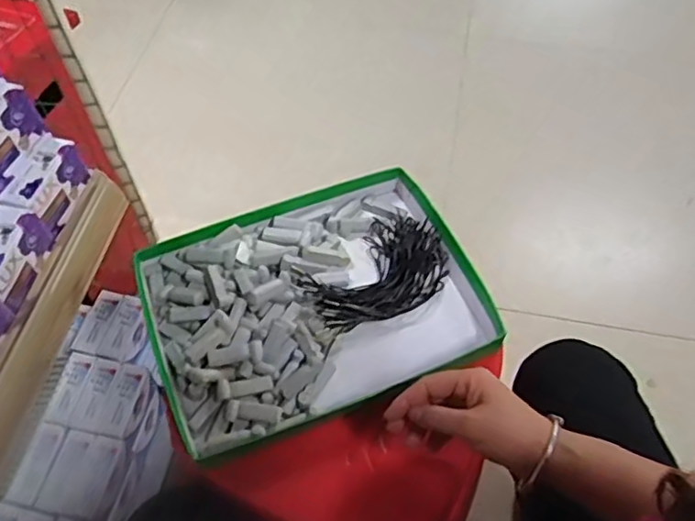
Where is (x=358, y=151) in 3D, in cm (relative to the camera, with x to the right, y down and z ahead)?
(3.5, -33.4, 193.8)

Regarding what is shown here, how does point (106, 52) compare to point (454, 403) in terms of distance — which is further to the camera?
point (106, 52)

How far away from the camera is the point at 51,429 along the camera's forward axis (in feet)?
2.59

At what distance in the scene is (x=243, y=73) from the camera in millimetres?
1909

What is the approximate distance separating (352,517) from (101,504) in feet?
1.16

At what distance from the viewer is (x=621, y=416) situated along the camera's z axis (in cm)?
65.8

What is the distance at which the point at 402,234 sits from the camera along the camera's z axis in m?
0.67

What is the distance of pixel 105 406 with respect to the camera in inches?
32.40

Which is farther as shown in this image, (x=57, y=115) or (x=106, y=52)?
(x=106, y=52)

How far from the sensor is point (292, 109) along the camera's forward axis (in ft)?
6.29

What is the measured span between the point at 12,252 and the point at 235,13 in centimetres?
148.7

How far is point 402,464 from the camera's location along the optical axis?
0.58 m

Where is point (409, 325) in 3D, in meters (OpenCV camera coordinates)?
(0.062, 0.065, 0.633)

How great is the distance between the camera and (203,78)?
1873mm

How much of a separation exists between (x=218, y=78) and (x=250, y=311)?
1428 mm

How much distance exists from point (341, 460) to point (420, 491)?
78 mm

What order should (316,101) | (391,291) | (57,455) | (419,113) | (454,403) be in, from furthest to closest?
(316,101) > (419,113) > (57,455) > (391,291) > (454,403)

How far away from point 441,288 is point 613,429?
23.4cm

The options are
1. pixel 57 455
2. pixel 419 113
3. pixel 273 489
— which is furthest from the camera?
pixel 419 113

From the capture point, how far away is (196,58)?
186.4 centimetres

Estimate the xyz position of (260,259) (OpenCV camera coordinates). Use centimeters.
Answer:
(-8.8, -0.1, 63.6)

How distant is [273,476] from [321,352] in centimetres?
11.9

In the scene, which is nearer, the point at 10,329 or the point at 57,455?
the point at 10,329
